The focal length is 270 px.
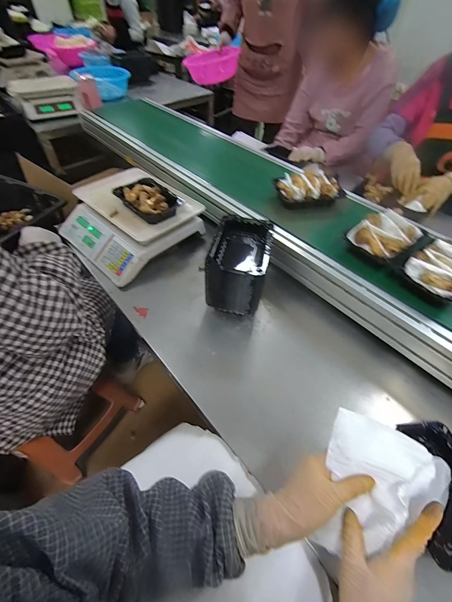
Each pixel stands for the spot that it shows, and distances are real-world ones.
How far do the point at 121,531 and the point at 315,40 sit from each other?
2.14m

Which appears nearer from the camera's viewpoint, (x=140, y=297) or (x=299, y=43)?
(x=140, y=297)

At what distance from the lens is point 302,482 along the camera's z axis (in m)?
0.32

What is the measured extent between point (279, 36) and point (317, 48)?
23.5cm

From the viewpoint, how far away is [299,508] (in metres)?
0.31

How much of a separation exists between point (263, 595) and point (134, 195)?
2.750 feet

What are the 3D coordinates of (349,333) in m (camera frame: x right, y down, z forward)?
(0.303, 0.081, 0.663)

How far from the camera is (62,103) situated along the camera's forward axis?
1.33 m

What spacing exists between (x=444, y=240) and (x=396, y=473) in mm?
556

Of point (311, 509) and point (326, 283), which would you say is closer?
point (311, 509)

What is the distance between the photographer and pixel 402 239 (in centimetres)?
60.0

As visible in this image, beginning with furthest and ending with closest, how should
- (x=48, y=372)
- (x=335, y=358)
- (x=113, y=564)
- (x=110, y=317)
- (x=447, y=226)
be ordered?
(x=447, y=226) > (x=110, y=317) > (x=335, y=358) > (x=48, y=372) > (x=113, y=564)

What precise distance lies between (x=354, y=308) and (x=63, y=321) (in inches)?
24.04

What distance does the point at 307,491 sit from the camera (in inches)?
12.46

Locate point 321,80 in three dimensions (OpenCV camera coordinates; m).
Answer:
(0.456, -1.057, 1.289)

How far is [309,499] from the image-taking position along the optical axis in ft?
1.02

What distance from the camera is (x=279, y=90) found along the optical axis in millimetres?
1789

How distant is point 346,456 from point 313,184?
68.6 centimetres

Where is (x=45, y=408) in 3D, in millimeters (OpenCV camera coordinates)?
(-372, 222, 555)

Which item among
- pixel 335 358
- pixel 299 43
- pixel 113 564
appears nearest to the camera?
pixel 113 564

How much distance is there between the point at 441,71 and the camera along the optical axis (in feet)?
3.34

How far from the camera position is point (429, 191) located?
39.54 inches

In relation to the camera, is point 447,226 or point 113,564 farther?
point 447,226
